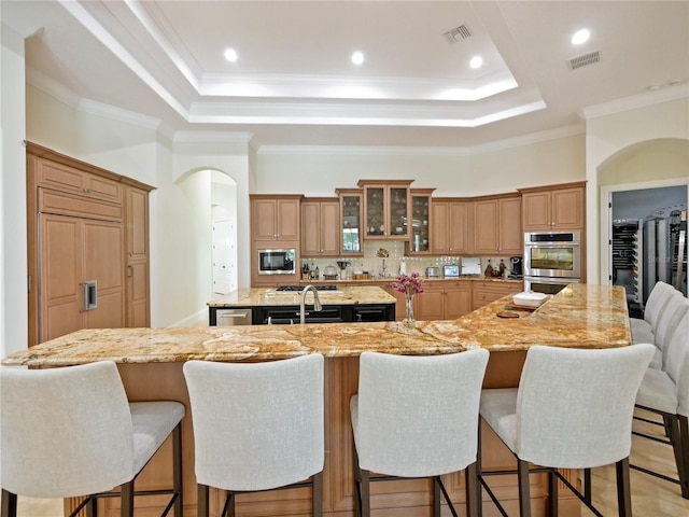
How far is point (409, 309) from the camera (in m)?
1.944
